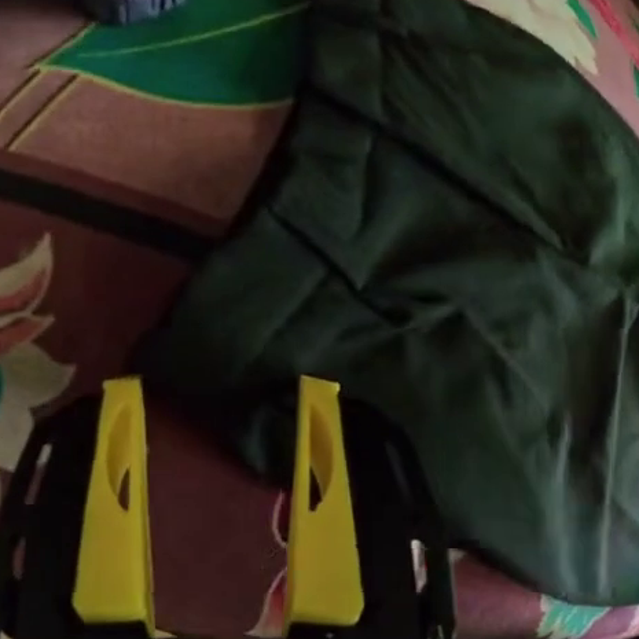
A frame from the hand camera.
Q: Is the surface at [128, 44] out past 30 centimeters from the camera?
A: no
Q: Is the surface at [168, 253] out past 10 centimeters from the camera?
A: yes
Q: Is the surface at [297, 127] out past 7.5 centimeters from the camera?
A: yes
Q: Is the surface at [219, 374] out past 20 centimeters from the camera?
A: no
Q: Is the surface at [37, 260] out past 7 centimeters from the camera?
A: yes
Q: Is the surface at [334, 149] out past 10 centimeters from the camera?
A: yes
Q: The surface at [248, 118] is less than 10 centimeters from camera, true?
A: no
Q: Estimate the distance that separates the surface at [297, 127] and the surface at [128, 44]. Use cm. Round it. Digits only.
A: 10
